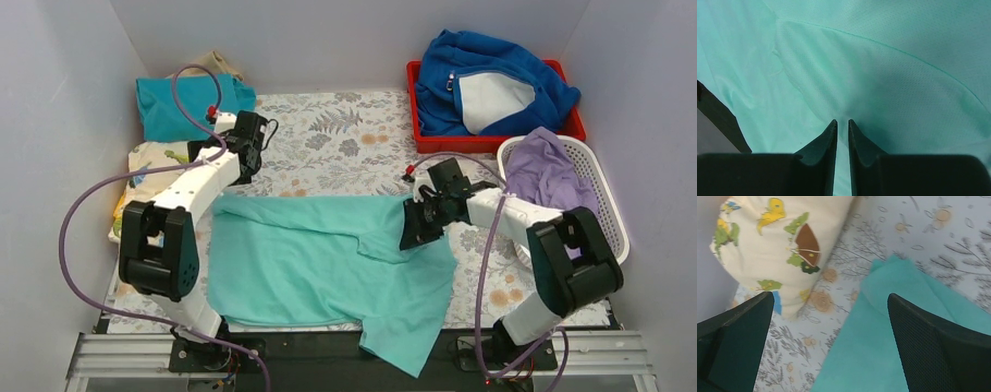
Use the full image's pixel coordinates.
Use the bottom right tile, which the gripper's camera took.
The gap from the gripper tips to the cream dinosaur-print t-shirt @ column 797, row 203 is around 0.14 metres.
